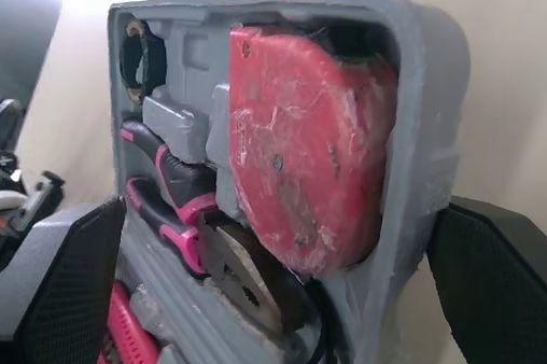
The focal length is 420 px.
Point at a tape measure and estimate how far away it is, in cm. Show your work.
Location: (311, 157)
Opposite edges: (312, 36), (312, 276)
Apparent size = 276 - 36 = 240 px
Real size ≈ 5.2 cm
Distance = focal length · real size / apparent size = 420 · 5.2 / 240 = 9.1 cm
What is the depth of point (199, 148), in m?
0.16
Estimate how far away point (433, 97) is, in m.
0.07
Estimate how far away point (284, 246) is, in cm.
10.4
